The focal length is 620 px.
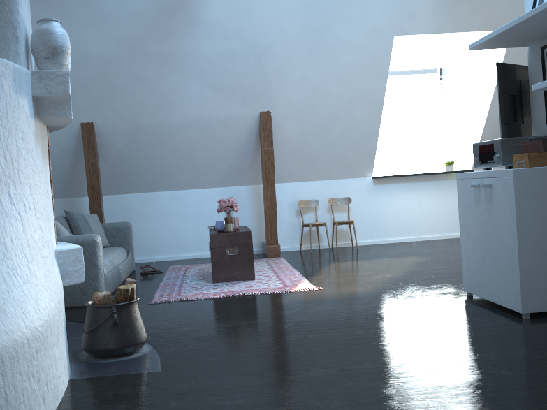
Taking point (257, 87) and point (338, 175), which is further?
point (338, 175)

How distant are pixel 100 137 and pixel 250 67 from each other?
2.11 m

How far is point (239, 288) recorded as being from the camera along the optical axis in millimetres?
5663

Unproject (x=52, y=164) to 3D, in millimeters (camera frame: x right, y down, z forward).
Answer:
(-2854, -524, 7931)

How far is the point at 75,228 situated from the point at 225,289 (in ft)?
7.38

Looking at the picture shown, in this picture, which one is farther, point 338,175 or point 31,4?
point 338,175

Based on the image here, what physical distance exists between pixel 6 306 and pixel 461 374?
6.52 ft

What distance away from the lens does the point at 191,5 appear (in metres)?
6.75

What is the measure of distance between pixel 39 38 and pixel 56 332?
149cm

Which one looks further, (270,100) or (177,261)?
(177,261)

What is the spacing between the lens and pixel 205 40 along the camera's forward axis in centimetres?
705

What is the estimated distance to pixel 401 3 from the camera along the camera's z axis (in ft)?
23.1

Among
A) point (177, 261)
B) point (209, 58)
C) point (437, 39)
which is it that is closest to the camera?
point (209, 58)

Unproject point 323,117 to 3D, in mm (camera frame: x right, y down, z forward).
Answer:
(646, -1124, 7973)

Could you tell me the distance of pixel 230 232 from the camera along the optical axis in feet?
20.1

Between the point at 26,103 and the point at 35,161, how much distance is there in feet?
0.96

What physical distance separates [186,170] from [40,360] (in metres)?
5.83

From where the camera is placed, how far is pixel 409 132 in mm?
25039

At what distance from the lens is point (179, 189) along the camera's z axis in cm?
848

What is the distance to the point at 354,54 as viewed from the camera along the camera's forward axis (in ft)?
24.3

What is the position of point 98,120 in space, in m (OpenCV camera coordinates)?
(-2.16, -1.04, 7.58)

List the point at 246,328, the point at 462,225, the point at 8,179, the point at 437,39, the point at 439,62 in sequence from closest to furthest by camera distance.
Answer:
1. the point at 8,179
2. the point at 246,328
3. the point at 462,225
4. the point at 437,39
5. the point at 439,62

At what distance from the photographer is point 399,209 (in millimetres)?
8813
